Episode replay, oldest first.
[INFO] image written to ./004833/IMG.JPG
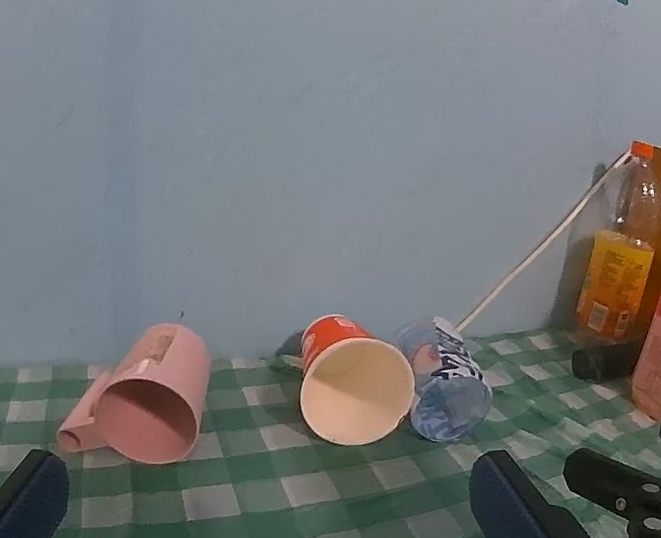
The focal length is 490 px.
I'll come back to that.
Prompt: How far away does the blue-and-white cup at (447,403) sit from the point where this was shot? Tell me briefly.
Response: 14.3in.

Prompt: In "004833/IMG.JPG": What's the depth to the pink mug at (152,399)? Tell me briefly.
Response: Looks like 13.5in.

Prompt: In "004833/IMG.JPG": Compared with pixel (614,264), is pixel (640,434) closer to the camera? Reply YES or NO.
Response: YES

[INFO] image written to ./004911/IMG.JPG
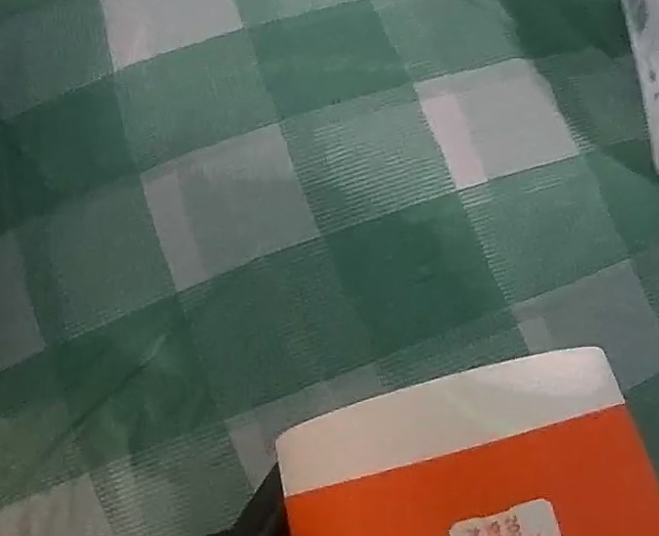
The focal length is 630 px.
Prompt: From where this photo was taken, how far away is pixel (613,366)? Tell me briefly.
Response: Looks like 5.5in.

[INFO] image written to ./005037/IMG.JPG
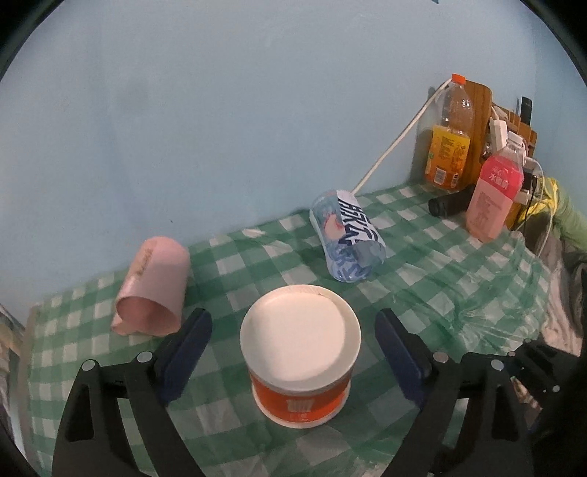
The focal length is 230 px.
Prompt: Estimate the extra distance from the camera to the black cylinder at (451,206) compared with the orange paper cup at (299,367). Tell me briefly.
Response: Close to 9.8in.

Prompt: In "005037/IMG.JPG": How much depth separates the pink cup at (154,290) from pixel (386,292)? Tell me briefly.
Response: Pixel (386,292) sits 2.6in further back.

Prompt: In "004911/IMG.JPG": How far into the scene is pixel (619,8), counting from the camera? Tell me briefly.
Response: Roughly 6.5in from the viewpoint.

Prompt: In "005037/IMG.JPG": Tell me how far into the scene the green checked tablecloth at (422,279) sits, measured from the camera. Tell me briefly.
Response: 10.0in.

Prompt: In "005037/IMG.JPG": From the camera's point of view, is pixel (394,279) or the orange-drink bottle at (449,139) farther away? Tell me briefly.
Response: The orange-drink bottle at (449,139), by depth.

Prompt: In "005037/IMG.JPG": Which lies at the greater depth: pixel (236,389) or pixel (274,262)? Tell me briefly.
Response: I think pixel (274,262).

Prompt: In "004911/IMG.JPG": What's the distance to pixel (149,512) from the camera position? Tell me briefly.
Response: 5.0in from the camera.

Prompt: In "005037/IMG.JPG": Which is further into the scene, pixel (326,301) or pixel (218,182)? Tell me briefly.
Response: pixel (218,182)

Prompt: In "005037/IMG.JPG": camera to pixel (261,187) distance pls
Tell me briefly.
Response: Roughly 12.6in from the viewpoint.

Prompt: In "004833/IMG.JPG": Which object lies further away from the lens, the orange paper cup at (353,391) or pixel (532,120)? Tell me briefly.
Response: Pixel (532,120) is the more distant one.

